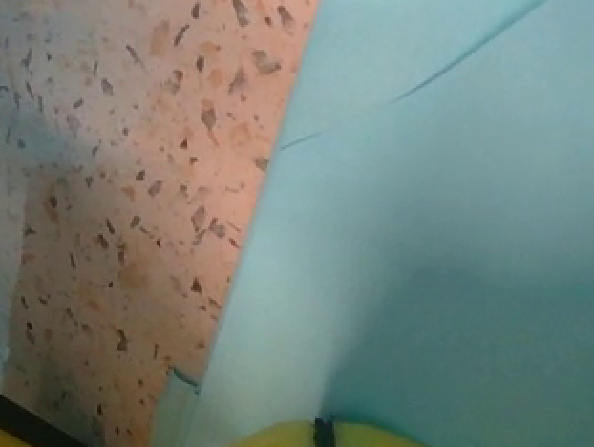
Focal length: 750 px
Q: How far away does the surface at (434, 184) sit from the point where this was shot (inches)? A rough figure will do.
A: approximately 3 in
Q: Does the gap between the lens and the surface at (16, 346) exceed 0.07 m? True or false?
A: true
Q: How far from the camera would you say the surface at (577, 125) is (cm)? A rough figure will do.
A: approximately 7 cm
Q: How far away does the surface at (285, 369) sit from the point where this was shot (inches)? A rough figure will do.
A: approximately 4 in
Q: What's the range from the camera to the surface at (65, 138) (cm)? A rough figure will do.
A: approximately 12 cm
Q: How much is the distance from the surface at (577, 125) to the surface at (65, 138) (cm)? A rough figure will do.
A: approximately 8 cm
